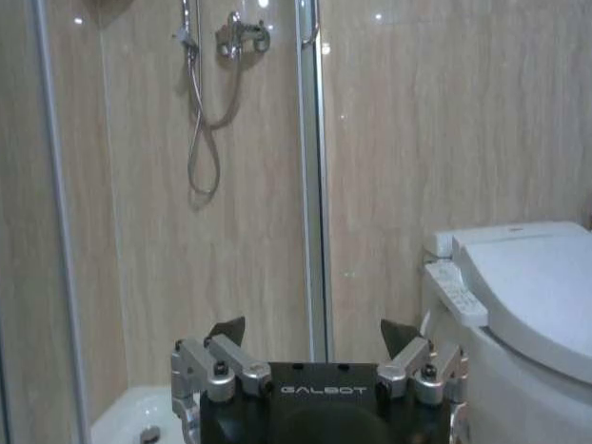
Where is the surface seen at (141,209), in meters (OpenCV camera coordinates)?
(-0.629, -0.038, 1.267)

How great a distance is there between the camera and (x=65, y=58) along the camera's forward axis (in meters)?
1.07

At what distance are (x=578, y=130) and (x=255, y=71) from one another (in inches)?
49.86

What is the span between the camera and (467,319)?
747mm

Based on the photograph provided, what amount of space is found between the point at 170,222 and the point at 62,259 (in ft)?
2.34

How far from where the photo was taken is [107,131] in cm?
125.5

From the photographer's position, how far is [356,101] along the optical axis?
122.0 centimetres

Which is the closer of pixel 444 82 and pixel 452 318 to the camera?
pixel 452 318

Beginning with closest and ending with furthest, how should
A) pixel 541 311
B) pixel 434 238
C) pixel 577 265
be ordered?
pixel 541 311, pixel 577 265, pixel 434 238

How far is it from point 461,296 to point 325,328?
14.66 inches

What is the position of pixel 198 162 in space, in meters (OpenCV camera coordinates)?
(-0.390, -0.181, 1.250)

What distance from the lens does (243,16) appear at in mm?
1224

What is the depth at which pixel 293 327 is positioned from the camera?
4.116 feet

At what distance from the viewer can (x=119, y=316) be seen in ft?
4.16

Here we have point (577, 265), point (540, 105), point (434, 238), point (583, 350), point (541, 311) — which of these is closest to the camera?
point (583, 350)

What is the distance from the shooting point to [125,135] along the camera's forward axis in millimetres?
1257

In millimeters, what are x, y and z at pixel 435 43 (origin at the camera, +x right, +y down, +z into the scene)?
(544, -523, 1199)

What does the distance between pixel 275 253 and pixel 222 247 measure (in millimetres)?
218

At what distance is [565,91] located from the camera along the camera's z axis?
1.18m

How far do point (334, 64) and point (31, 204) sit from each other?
1068 millimetres

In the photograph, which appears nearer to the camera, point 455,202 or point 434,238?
point 434,238

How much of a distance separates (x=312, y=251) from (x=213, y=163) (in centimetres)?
60.4
